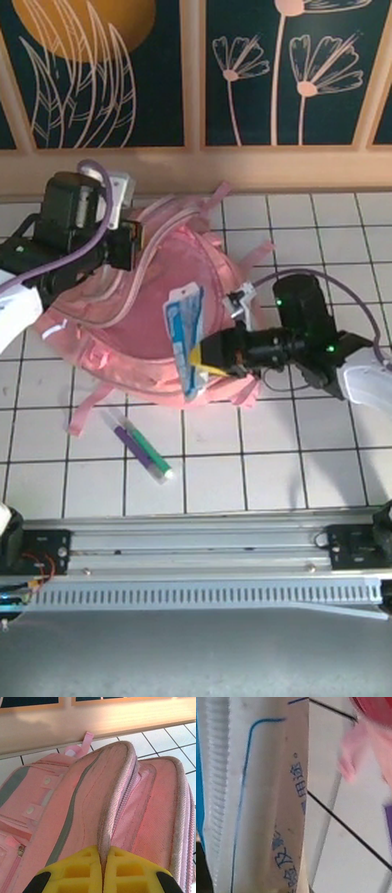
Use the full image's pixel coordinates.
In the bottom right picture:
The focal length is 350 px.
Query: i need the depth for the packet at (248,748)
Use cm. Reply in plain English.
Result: Relative to the camera, the packet at (248,748) sits at a depth of 6.4 centimetres.
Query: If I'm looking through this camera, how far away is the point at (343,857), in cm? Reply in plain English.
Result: In camera coordinates, the point at (343,857) has a depth of 36.3 centimetres.
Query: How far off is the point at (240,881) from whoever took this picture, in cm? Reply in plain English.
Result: The point at (240,881) is at a depth of 7.3 centimetres.
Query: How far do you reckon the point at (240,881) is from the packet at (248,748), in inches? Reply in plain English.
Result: The packet at (248,748) lies at a distance from the point at (240,881) of about 1.1 inches.
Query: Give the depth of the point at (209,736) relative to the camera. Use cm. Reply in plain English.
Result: From the viewpoint of this photo, the point at (209,736) is 6.7 centimetres away.
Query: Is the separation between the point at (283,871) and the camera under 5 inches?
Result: Yes.
